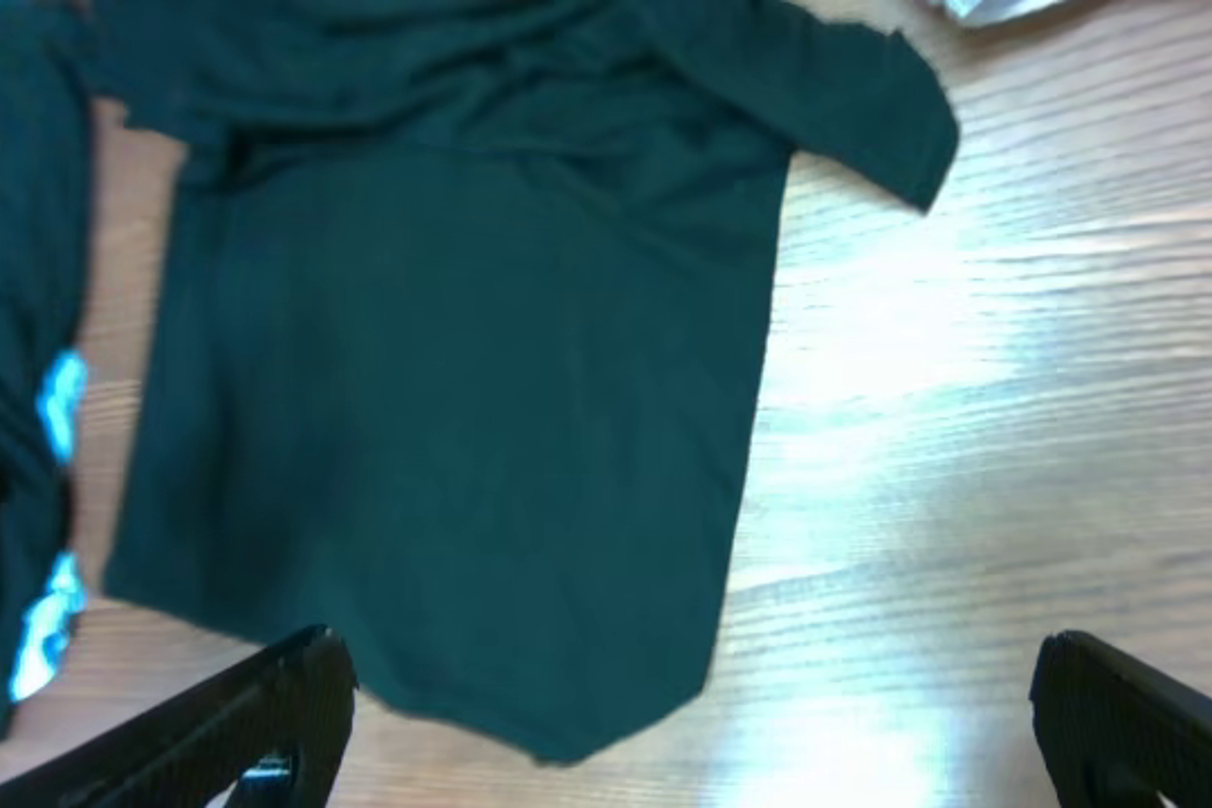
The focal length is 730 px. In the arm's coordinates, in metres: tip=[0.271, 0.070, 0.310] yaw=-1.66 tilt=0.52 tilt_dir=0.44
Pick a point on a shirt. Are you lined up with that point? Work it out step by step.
Shirt: at (476, 384)
Spot straight below the gripper: (854, 478)
Gap right in the picture ~ -0.235 m
Gap up in the picture ~ 0.051 m
Picture right, in the arm's axes = (cos(yaw), sin(yaw)) = (cos(-1.66), sin(-1.66)) = (-0.089, -0.996)
Picture up, in the arm's axes = (-sin(yaw), cos(yaw)) = (0.996, -0.089)
Move = gap right * picture right + gap up * picture up = -0.235 * (-0.089, -0.996) + 0.051 * (0.996, -0.089) = (0.072, 0.230) m
Goal = tip + move = (0.271, 0.070) + (0.072, 0.230) = (0.343, 0.300) m
Distance to move = sqrt(0.072**2 + 0.230**2) = 0.241 m
Lined up (within 0.02 m)? 0.241 >= 0.02, so no
